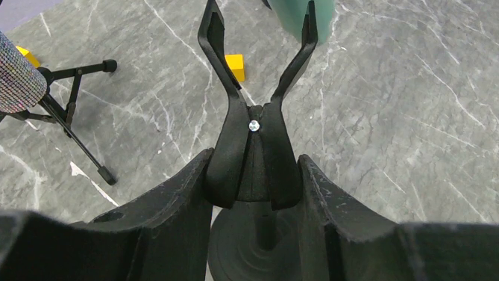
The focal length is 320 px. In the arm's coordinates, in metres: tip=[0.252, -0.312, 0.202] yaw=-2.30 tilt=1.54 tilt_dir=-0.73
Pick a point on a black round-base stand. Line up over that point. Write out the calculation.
Black round-base stand: pixel (253, 243)
Spot straight below the gripper: (258, 159)
Gap right in the picture ≈ -0.012 m
Gap up in the picture ≈ 0.012 m, after correcting for the viewing angle (in raw pixels, the point is below the landing spot)
Picture right, in the arm's axes = (cos(yaw), sin(yaw)) = (cos(-2.30), sin(-2.30)) = (-0.666, -0.746)
Picture up, in the arm's axes = (-sin(yaw), cos(yaw)) = (0.746, -0.666)
Move = gap right × picture right + gap up × picture up = -0.012 × (-0.666, -0.746) + 0.012 × (0.746, -0.666) = (0.017, 0.001) m
Target = tip + move = (0.252, -0.312) + (0.017, 0.001) = (0.269, -0.311) m
Length of the move = √(0.017² + 0.001²) = 0.017 m
Lined up before moving (within 0.02 m)? 0.017 < 0.02, so yes
